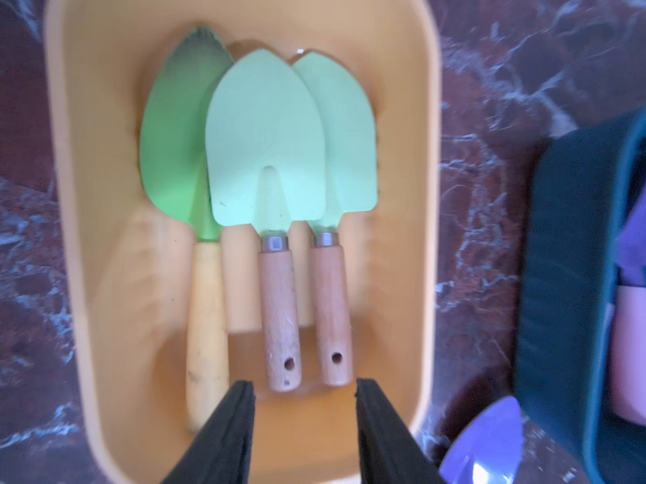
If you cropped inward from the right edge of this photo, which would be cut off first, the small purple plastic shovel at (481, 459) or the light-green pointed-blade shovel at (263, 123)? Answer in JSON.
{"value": "the small purple plastic shovel"}

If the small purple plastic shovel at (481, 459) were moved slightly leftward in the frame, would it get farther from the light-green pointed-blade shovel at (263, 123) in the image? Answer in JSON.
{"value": "no"}

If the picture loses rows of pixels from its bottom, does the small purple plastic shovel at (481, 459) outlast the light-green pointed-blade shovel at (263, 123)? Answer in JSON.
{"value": "no"}

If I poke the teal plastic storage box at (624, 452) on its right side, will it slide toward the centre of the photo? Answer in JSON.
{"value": "yes"}

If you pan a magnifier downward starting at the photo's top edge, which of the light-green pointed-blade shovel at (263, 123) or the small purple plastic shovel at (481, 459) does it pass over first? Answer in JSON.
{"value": "the light-green pointed-blade shovel"}

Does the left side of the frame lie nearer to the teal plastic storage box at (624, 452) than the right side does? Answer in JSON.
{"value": "no"}

